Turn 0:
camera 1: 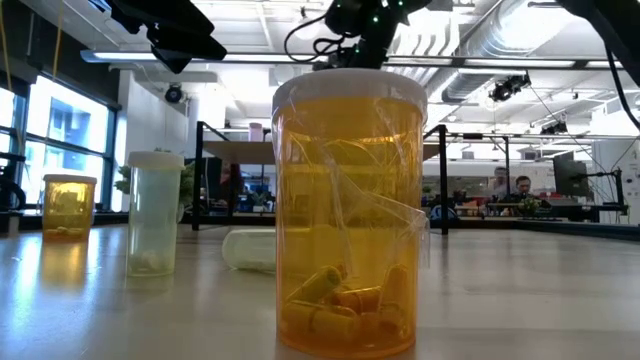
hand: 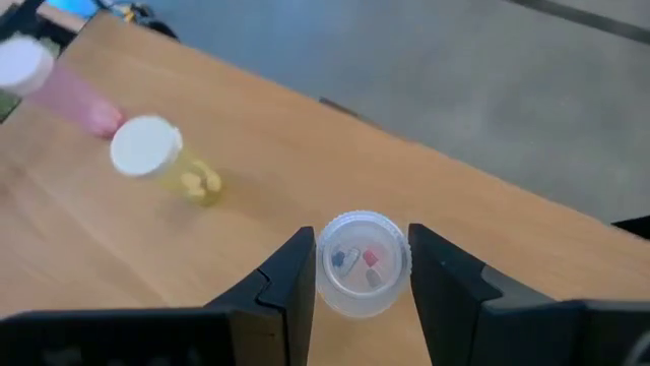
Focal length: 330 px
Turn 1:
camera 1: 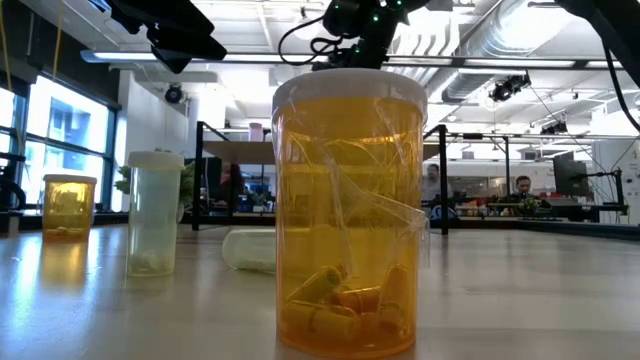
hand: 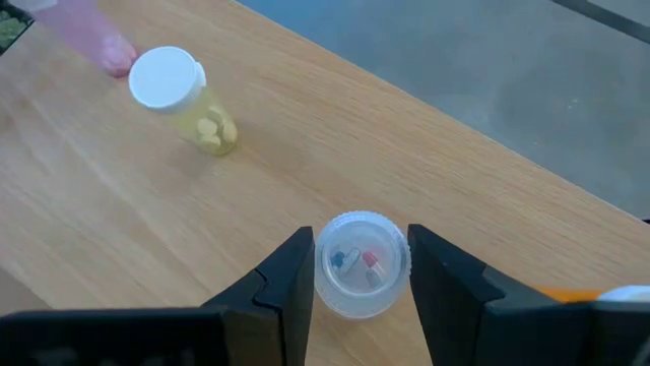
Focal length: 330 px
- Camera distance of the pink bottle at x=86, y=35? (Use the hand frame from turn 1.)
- 16.3 centimeters
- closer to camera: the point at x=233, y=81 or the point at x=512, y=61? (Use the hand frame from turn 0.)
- the point at x=233, y=81
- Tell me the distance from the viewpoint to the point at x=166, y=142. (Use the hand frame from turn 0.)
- 13.3 centimeters
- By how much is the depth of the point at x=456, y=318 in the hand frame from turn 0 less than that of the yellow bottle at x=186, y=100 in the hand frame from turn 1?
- 5.5 centimeters
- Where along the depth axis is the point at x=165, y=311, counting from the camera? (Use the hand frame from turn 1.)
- 3.5 centimeters
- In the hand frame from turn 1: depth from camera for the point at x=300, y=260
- 7.9 centimeters
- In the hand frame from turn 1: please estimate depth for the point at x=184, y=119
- 13.4 centimeters
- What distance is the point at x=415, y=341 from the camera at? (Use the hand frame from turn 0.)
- 16.5 centimeters
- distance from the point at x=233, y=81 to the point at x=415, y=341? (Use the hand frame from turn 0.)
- 18.7 centimeters
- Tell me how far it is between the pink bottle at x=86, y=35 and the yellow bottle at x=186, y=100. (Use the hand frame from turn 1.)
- 9.1 centimeters
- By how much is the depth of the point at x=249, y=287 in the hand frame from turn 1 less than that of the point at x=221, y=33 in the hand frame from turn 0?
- 135.4 centimeters
